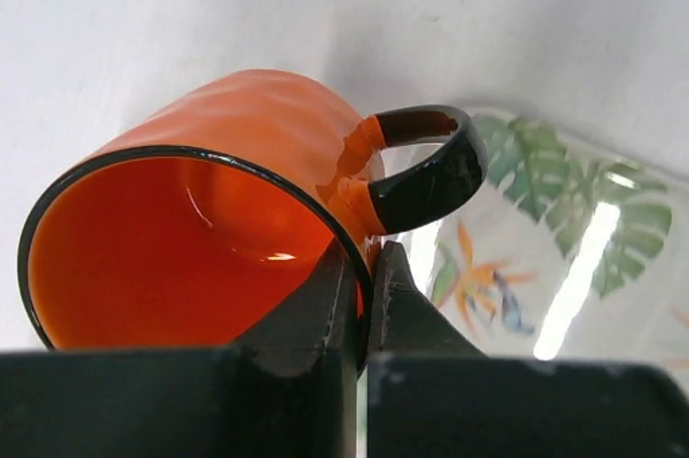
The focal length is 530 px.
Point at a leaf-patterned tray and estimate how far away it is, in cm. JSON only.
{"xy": [587, 256], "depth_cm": 31.6}
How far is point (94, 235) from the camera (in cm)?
14.3
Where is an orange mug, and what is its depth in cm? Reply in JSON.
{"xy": [170, 240], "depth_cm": 17.1}
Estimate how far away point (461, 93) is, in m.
0.314
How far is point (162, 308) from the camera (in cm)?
16.0
